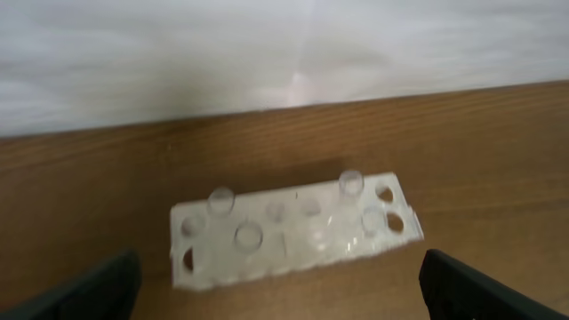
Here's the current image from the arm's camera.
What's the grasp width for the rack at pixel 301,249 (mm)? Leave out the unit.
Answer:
60
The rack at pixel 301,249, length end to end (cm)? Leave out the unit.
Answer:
18.2
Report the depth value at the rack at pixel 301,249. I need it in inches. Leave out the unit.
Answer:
8.2
